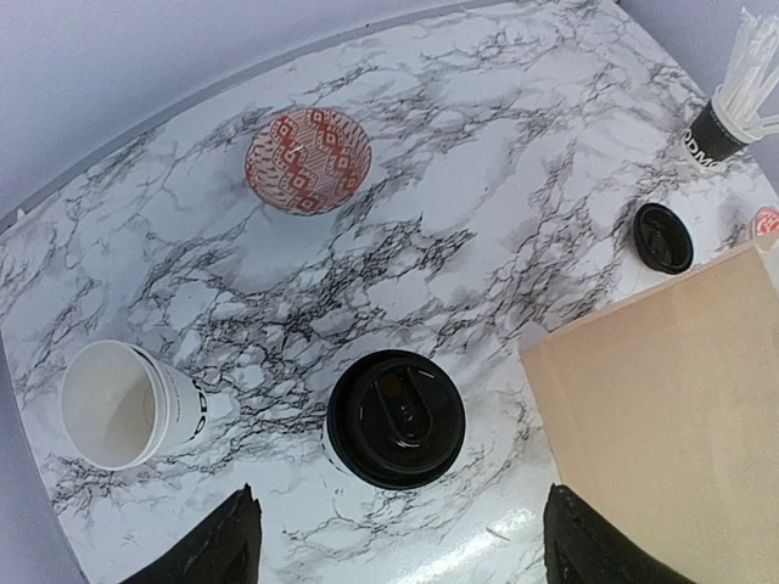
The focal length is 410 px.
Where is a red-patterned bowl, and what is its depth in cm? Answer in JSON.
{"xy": [309, 158], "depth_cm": 40.3}
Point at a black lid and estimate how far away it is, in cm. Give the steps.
Pixel: (396, 413)
Edge pixels: (328, 419), (464, 419)
Span in the image = 464 - 328 = 136 px
True span: about 8.5 cm
Depth = focal length * true span / span in the image = 410 * 8.5 / 136 = 25.6 cm
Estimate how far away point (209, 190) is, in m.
0.401
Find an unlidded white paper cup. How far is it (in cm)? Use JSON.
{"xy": [104, 383], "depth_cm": 23.5}
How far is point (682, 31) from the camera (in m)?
0.531
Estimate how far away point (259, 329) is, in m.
0.367
